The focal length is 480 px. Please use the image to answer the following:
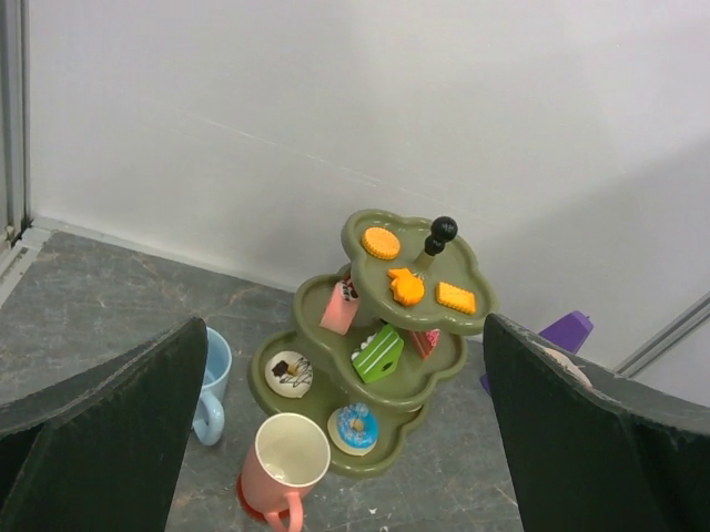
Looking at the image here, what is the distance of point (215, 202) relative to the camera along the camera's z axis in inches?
29.08

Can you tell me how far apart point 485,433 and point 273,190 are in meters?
0.51

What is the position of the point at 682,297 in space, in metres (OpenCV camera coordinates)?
(0.631, 0.061, 0.923)

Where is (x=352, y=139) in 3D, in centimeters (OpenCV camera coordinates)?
(-0.4, -18.2, 68.7)

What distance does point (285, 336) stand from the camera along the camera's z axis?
72.2cm

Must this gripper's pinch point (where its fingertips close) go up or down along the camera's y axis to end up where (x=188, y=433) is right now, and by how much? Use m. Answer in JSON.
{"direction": "down", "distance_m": 0.028}

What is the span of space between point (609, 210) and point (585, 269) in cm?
12.7

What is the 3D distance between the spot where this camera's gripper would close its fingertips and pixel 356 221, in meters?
0.43

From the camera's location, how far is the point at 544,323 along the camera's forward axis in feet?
3.12

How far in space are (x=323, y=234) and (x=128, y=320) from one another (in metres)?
0.32

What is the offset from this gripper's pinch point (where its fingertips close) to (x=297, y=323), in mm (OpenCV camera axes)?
(-66, 50, 433)

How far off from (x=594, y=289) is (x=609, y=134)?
317 millimetres

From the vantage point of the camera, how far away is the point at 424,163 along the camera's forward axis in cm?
71.7

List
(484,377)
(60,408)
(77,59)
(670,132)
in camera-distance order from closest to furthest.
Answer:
(60,408)
(77,59)
(670,132)
(484,377)

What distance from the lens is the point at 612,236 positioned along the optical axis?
0.82 meters

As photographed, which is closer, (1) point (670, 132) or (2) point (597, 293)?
(1) point (670, 132)

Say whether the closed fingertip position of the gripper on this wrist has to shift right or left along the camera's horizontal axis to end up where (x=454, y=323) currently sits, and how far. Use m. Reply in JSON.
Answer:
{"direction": "right", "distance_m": 0.110}

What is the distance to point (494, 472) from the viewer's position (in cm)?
71.5

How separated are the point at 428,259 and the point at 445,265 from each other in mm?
46

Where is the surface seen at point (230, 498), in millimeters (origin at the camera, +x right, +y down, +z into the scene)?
(-142, 263, 537)

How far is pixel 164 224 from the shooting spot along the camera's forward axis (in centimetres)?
75.9

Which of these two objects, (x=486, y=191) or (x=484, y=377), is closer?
(x=486, y=191)

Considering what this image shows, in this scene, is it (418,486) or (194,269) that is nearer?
(418,486)

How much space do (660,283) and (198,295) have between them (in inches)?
32.66

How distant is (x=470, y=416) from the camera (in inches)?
30.69

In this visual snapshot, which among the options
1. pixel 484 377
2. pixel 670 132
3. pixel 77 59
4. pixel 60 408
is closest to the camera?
pixel 60 408

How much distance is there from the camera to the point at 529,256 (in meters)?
0.84
